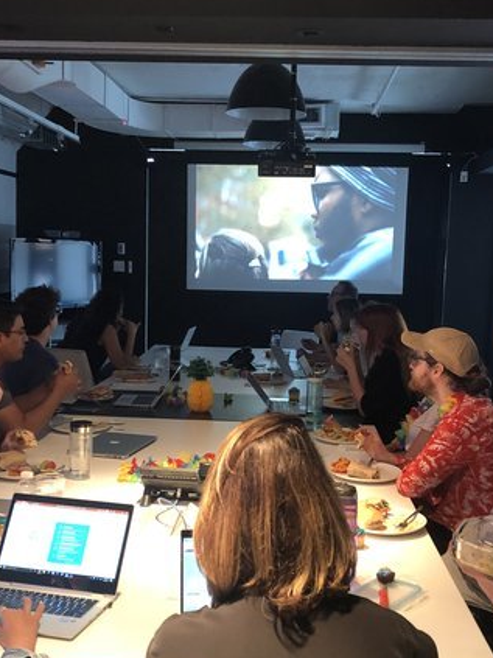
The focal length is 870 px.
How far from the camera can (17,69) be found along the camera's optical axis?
5.44 m

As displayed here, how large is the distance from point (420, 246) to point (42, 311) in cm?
588

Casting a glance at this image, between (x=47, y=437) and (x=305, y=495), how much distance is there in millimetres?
2466

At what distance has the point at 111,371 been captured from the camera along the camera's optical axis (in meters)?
6.55

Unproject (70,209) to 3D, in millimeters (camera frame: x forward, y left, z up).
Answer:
(9640, 1919, 1303)

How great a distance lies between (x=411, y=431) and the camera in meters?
3.75

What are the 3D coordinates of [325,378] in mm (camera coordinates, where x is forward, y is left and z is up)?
(5954, -542, -341)

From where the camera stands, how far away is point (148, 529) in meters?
2.49

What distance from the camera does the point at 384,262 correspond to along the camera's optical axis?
384 inches

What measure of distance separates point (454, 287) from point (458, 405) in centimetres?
588

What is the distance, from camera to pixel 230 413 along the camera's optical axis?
14.6ft

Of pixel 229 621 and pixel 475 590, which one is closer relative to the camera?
pixel 229 621

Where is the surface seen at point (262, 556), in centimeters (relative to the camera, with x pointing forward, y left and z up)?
(137, -2, -36)

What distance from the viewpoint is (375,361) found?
15.2 feet

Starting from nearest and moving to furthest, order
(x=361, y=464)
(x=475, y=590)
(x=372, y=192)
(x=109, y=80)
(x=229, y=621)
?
(x=229, y=621)
(x=475, y=590)
(x=361, y=464)
(x=109, y=80)
(x=372, y=192)

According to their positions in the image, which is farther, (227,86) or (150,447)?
(227,86)

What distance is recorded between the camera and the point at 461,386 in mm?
3275

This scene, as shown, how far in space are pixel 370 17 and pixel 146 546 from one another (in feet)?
5.52

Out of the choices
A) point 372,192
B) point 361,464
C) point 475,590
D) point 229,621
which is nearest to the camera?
point 229,621

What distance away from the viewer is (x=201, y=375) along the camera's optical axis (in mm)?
4484

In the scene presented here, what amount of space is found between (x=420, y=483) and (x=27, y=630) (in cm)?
159

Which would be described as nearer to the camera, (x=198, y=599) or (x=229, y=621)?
(x=229, y=621)

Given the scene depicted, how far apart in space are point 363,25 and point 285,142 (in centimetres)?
366
